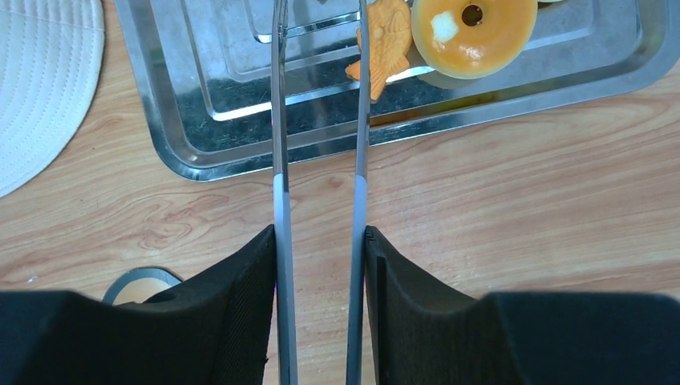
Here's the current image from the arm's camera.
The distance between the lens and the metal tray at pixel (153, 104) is 244 mm.
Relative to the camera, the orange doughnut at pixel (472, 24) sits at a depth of 200 mm.
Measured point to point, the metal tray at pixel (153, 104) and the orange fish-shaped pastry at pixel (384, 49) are 165 mm apart.
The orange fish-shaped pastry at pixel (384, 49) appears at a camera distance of 215 mm.
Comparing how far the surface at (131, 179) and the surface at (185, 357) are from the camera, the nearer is the surface at (185, 357).
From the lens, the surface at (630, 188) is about 230 mm away.
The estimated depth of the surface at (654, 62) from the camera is 214 mm.
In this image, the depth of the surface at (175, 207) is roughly 259 mm.
